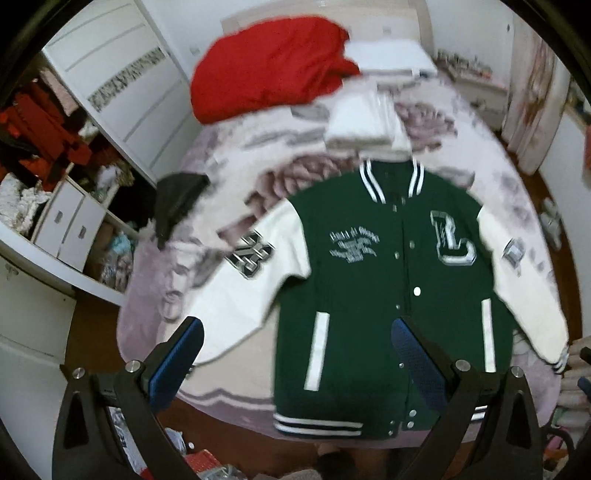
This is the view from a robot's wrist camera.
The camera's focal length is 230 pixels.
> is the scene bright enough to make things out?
yes, it's bright and fairly clear
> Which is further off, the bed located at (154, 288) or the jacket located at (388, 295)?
bed
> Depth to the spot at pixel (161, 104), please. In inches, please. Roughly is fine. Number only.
47
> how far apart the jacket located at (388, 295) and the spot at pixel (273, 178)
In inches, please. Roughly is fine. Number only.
19
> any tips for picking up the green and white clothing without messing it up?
pinch a sleeve or hem gently, keep it flat
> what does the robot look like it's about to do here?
probably fold the varsity jacket
